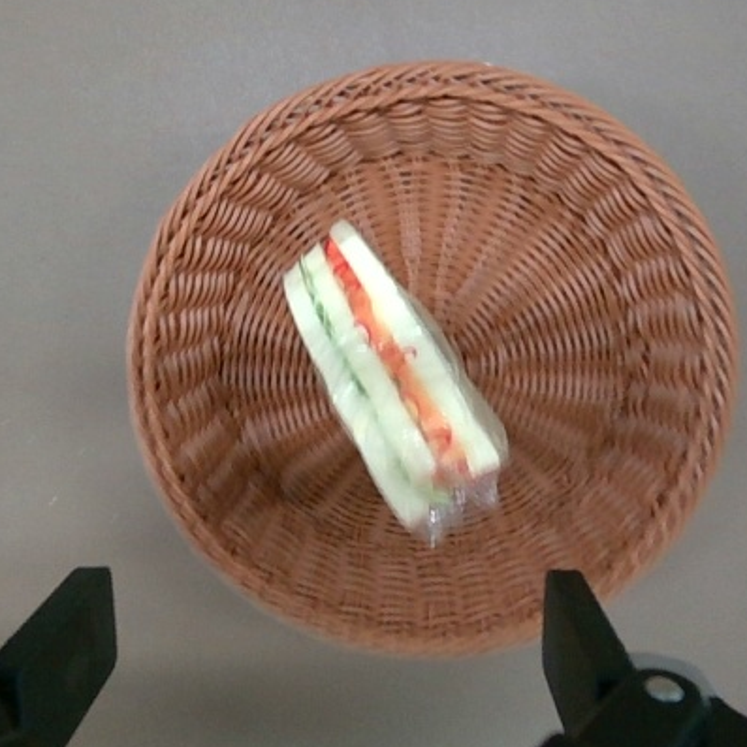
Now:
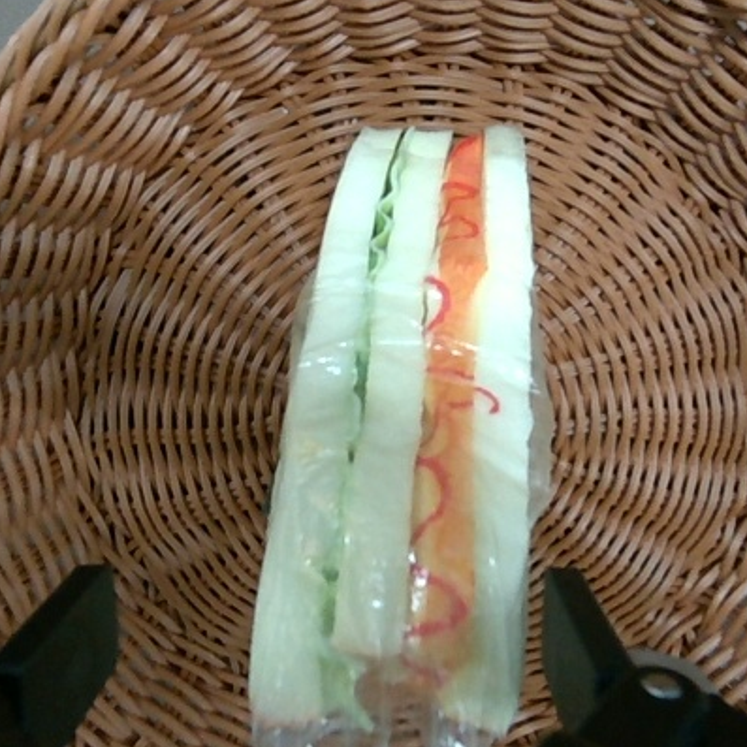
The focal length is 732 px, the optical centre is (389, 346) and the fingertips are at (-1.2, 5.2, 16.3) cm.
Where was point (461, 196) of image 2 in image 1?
[343, 271]
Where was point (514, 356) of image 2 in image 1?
[408, 325]
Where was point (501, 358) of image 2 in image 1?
[404, 329]
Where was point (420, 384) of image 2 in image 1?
[380, 365]
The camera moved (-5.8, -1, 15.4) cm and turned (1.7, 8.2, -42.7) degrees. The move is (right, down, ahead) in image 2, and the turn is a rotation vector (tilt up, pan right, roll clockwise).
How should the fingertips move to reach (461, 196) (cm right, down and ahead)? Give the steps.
Same point in image 1: (343, 271)
Lens distortion: small
Corrected for the turn = (343, 271) rotated by (-1.7, -8.2, 42.7) degrees = (303, 241)
Disparity in x = 303 - 461 = -158 px
Pixels from centre = 303 - 389 = -86 px
Depth = (focal length * move right - pixels from centre * move ahead) / disparity = (732 * (-5.8) - (-86) * 15.4) / (-158) = (-4245.6 - (-1324.4)) / (-158) = -2921.2 / (-158) = 18.5 cm
Right of the camera = (x - centre x) * depth / focal length = (461 - 389) * 18.5 / 732 = 1.8 cm
Down from the camera = (y - centre y) * depth / focal length = (196 - 346) * 18.5 / 732 = -3.8 cm
From the fingertips = (right, down, depth) - fingertips = (1.8, -3.8, 18.5) - (-1.2, 5.2, 16.3) = (3.0, -9.0, 2.2) cm
Is that point where the fingertips would close? no
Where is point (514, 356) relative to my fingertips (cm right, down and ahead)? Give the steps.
Same point in image 1: (408, 325)
Lens distortion: small
Corrected for the turn = (408, 325) rotated by (-1.7, -8.2, 42.7) degrees = (314, 326)
Disparity in x = 314 - 514 = -200 px
Pixels from centre = 314 - 389 = -75 px
Depth = (focal length * move right - pixels from centre * move ahead) / disparity = (732 * (-5.8) - (-75) * 15.4) / (-200) = (-4245.6 - (-1155)) / (-200) = -3090.6 / (-200) = 15.5 cm
Right of the camera = (x - centre x) * depth / focal length = (514 - 389) * 15.5 / 732 = 2.6 cm
Down from the camera = (y - centre y) * depth / focal length = (356 - 346) * 15.5 / 732 = 0.2 cm
From the fingertips = (right, down, depth) - fingertips = (2.6, 0.2, 15.5) - (-1.2, 5.2, 16.3) = (3.8, -5.0, -0.8) cm
Is that point where the fingertips would close? no
